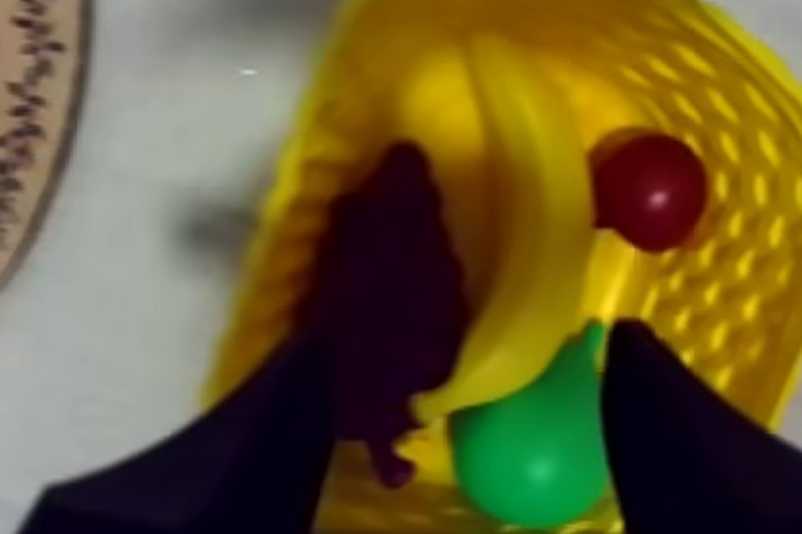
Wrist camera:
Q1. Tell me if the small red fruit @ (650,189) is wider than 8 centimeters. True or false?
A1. false

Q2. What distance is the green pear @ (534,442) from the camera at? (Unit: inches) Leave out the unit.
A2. 10.3

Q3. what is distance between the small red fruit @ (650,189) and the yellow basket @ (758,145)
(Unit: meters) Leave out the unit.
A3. 0.044

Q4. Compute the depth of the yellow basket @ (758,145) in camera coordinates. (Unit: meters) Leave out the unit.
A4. 0.263

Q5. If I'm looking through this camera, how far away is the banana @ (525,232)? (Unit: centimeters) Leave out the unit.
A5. 27.4

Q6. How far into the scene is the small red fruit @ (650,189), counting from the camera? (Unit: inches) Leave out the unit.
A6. 11.0

